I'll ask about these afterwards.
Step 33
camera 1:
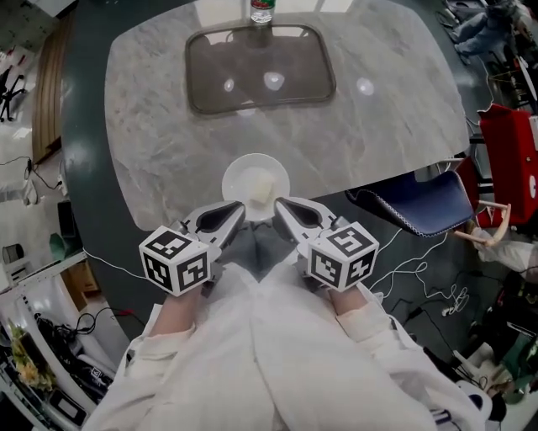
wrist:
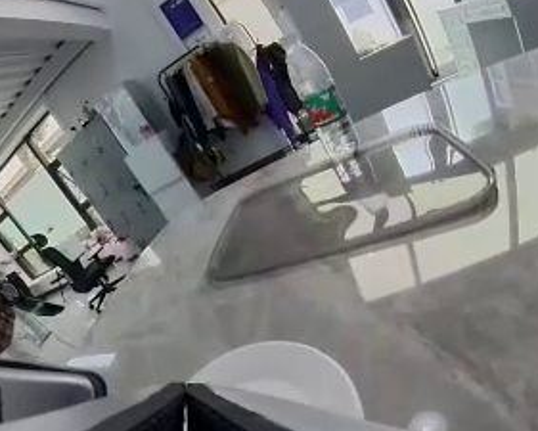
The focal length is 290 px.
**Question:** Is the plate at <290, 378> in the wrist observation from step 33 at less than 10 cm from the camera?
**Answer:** no

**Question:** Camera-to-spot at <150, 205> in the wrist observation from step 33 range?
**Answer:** Estimated at 312 cm.

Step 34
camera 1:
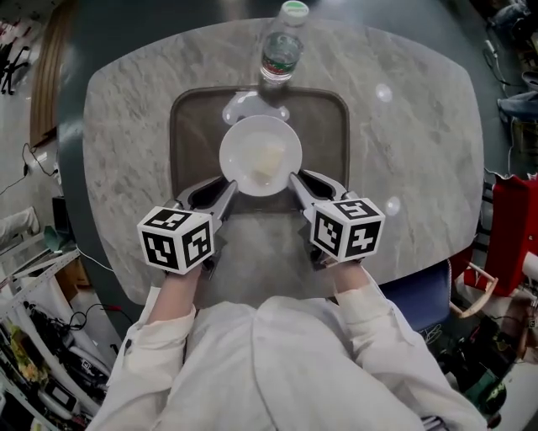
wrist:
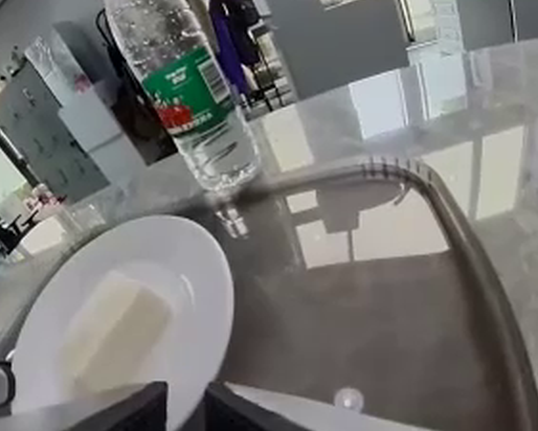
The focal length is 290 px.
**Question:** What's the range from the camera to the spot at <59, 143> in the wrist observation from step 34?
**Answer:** I'd estimate 240 cm.

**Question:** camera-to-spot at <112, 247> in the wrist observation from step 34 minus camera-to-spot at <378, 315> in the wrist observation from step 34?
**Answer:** 4 cm, approximately.

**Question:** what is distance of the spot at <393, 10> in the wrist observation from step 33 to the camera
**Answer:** Looks like 281 cm.

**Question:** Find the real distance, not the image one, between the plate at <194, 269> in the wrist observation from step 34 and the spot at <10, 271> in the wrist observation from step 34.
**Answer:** approx 40 cm

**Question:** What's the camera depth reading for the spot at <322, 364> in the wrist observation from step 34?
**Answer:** Depth: 12 cm.

